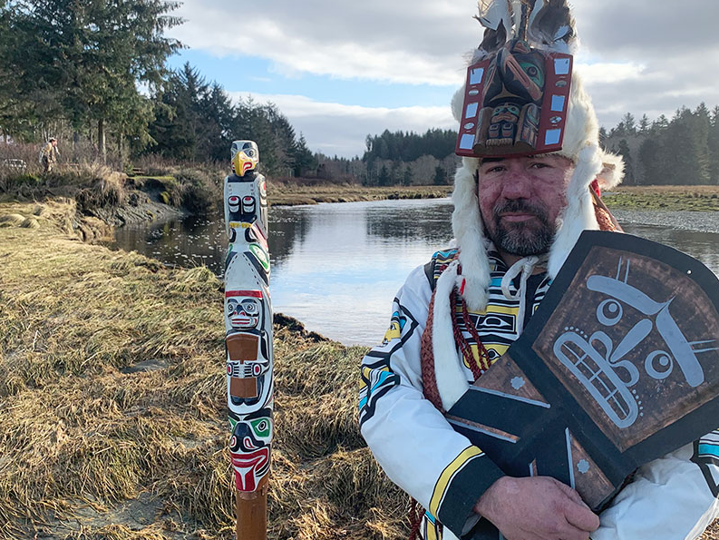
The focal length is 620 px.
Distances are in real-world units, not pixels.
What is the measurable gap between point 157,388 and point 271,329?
284 centimetres

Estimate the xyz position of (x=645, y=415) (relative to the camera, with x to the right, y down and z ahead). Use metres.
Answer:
(0.58, 0.29, 1.26)

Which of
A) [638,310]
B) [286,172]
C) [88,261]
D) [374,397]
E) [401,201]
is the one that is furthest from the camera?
[286,172]

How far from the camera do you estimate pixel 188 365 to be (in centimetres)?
515

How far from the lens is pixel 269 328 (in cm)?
221

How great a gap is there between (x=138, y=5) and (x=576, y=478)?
26.6 metres

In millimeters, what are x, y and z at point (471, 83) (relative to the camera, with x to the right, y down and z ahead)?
(306, -510, 1681)

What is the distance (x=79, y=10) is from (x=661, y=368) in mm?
25137

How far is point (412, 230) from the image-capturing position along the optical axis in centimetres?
1976

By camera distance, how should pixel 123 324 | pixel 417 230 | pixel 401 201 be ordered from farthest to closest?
pixel 401 201 > pixel 417 230 > pixel 123 324

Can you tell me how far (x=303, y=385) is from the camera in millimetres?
4844

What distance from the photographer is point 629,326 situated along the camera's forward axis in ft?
4.33

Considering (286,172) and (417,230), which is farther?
(286,172)

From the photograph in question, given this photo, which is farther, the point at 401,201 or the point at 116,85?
the point at 401,201

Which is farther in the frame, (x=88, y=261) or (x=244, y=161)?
(x=88, y=261)

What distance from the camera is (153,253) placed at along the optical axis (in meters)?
13.8

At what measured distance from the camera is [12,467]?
3452mm

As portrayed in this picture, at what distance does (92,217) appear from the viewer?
17925mm

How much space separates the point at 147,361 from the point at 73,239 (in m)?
9.11

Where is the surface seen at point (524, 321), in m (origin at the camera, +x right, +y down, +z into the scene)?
(0.40, 0.12, 1.52)

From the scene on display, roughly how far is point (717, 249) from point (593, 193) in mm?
14144

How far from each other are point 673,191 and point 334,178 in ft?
105

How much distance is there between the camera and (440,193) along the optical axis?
56894 millimetres
